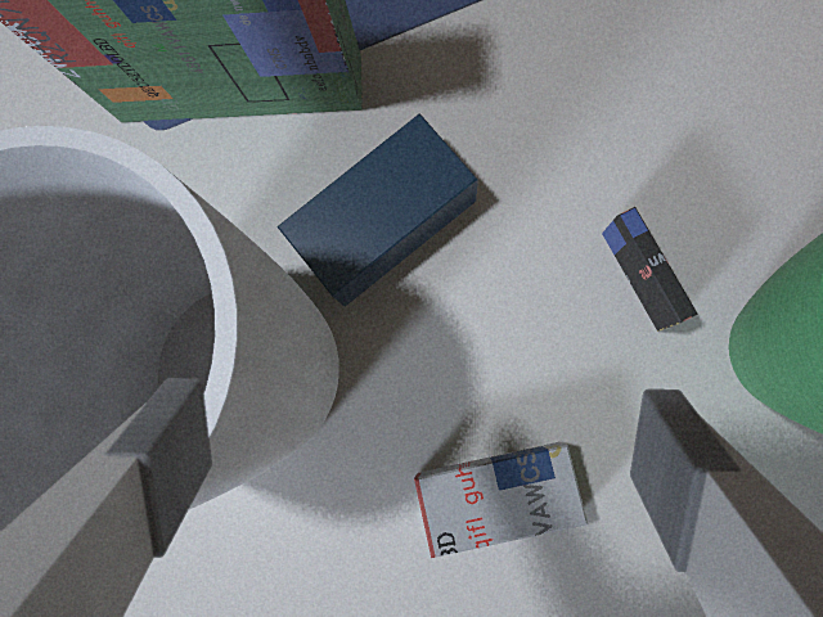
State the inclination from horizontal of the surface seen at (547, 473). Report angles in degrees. 0 deg
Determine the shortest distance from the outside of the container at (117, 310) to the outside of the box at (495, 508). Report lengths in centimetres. 5 centimetres
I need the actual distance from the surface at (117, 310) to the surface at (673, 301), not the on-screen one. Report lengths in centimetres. 22 centimetres
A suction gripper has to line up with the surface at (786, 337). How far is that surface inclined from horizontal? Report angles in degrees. 85 deg
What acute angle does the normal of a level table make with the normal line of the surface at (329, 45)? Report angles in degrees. 90 deg
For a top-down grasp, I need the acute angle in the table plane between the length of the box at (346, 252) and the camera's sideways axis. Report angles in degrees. 39 deg
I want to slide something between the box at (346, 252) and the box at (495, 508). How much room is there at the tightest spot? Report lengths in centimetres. 8 centimetres
